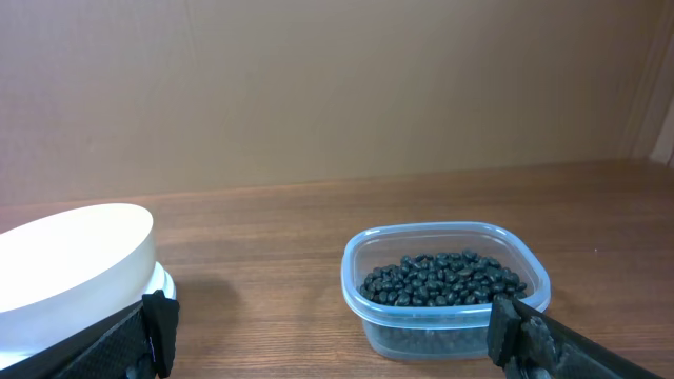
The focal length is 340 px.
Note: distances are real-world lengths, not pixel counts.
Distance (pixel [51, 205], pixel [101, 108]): 23.3 centimeters
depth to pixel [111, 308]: 28.5 centimeters
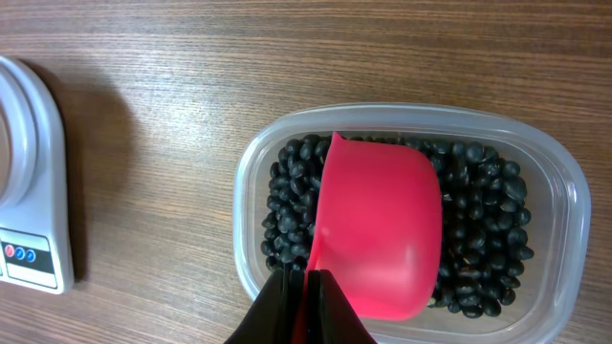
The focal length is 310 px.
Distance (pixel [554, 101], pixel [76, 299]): 43.5 centimeters
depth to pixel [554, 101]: 18.5 centimeters
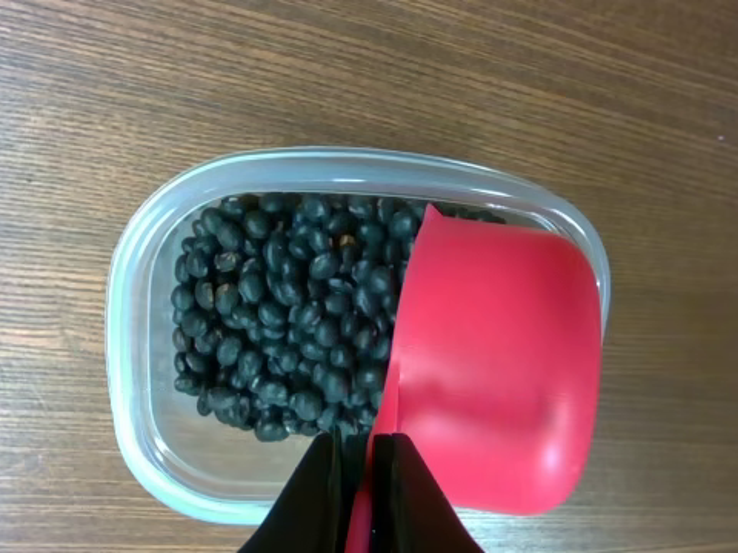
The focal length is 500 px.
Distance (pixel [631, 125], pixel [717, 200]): 7.2 centimeters
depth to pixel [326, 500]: 6.9 centimeters
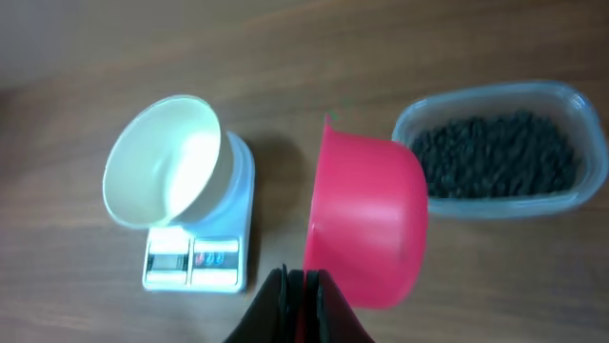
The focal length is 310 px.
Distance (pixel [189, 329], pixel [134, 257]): 14.3 centimeters
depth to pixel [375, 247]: 10.9 centimeters
